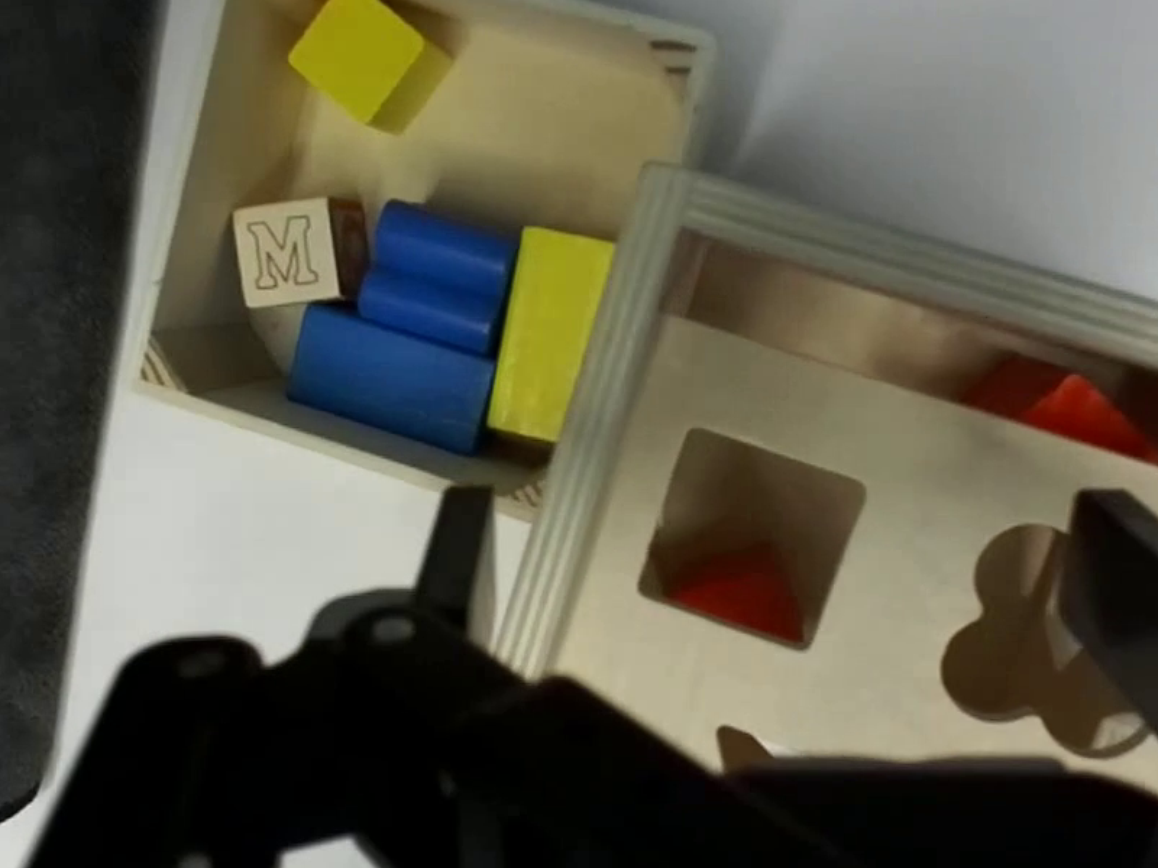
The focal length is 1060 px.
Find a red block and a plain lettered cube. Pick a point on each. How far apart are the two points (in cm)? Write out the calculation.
Red block: at (1032, 389), depth: about 25.8 cm
Plain lettered cube: at (298, 237), depth: about 31.2 cm
Offset across the image: about 19.7 cm
Depth offset = 31.2 - 25.8 = 5.4 cm
Total distance = sqrt(offset across the image^2 + depth offset^2) = sqrt(19.7^2 + 5.4^2) = 20.4 cm
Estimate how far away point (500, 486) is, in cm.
29.2
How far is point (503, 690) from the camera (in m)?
0.098
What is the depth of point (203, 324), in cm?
31.8
